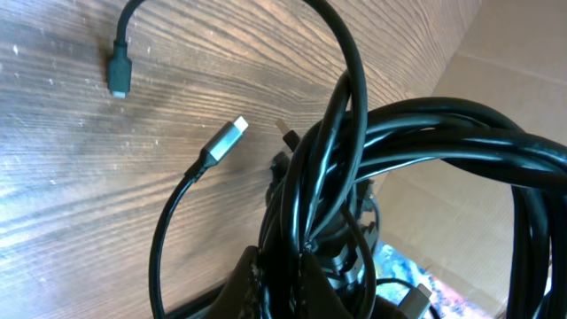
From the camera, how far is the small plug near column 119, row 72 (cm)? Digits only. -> 17.2
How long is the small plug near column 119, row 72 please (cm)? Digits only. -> 3.2
